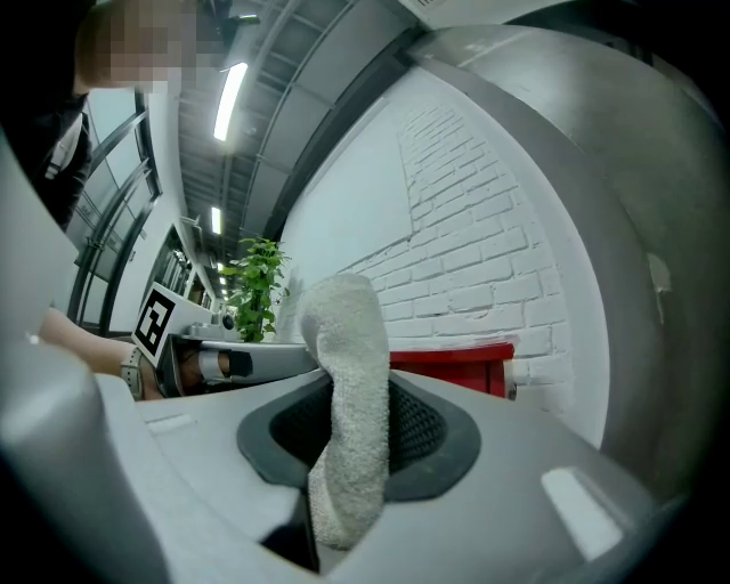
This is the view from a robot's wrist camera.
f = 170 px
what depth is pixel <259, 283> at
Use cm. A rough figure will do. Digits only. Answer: 136
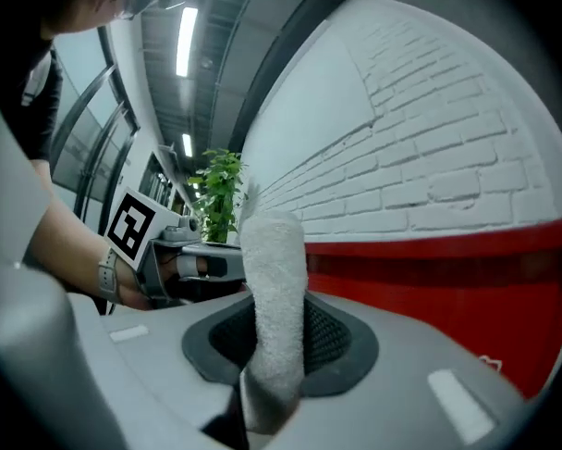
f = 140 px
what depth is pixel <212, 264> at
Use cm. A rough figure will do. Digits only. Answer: 13
